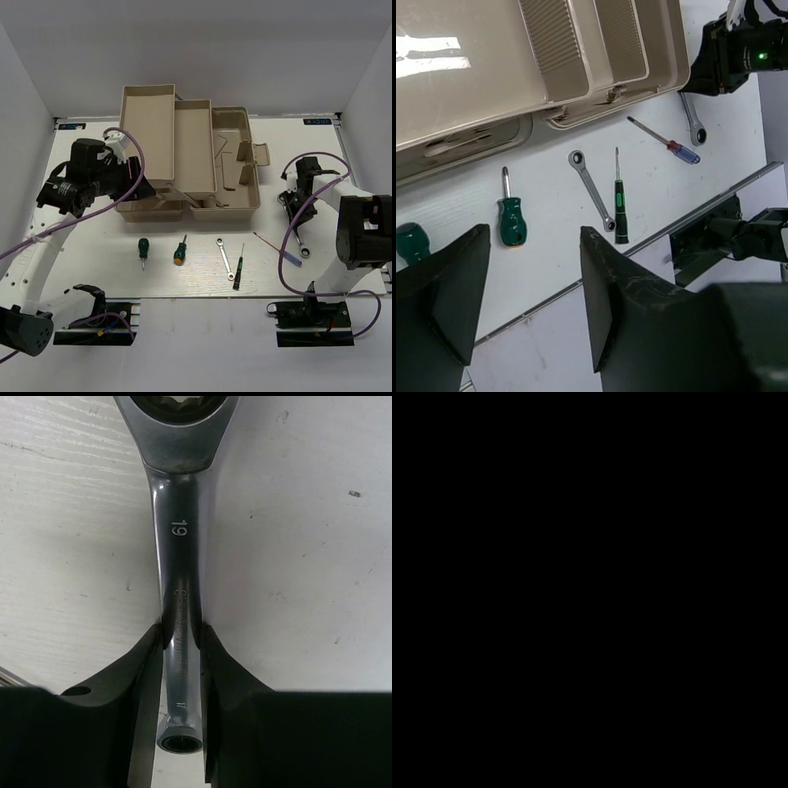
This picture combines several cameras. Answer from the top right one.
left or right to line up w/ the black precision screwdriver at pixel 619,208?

Right.

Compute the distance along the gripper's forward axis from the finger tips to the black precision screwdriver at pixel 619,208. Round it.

22 centimeters.

